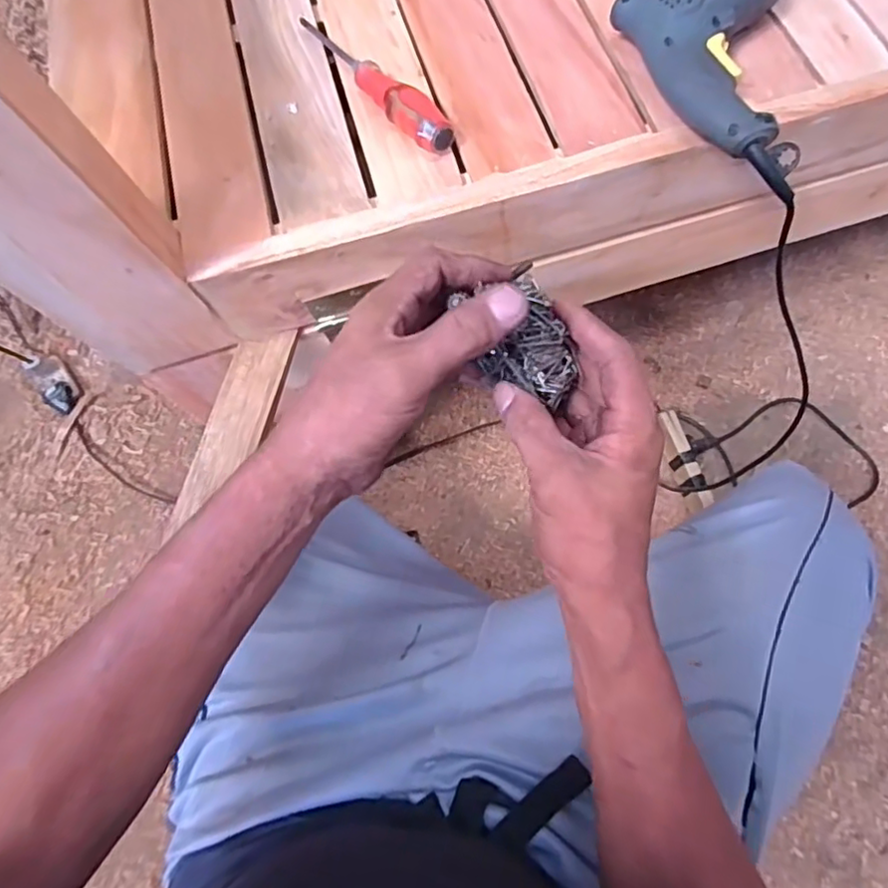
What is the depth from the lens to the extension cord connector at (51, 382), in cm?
93.3
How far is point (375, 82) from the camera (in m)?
0.52
